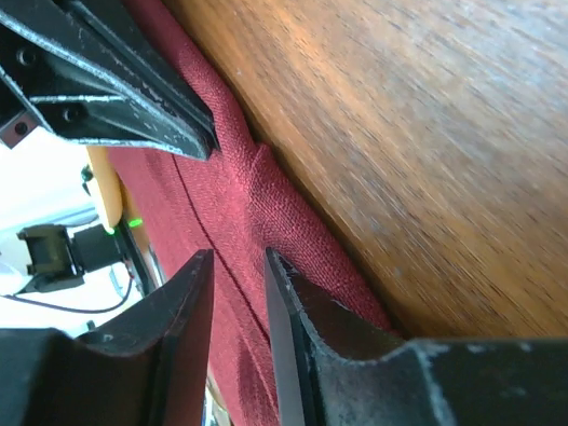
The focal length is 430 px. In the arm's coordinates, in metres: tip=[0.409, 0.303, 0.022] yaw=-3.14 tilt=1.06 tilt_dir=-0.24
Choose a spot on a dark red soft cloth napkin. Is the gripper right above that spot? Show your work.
Dark red soft cloth napkin: pixel (231, 203)
Going straight down, the gripper lands at: (254, 249)
Error right in the picture ~ -0.017 m
Error up in the picture ~ 0.009 m
Picture right, in the arm's axes = (cos(yaw), sin(yaw)) = (cos(-3.14), sin(-3.14)) = (-1.000, -0.002)
Picture up, in the arm's axes = (-sin(yaw), cos(yaw)) = (0.002, -1.000)
Move = error right * picture right + error up * picture up = -0.017 * (-1.000, -0.002) + 0.009 * (0.002, -1.000) = (0.017, -0.009) m
New position = tip + move = (0.409, 0.303) + (0.017, -0.009) = (0.426, 0.294) m
Length of the move = sqrt(0.017**2 + (-0.009)**2) = 0.019 m
Lined up (within 0.02 m)? 0.019 < 0.02, so yes
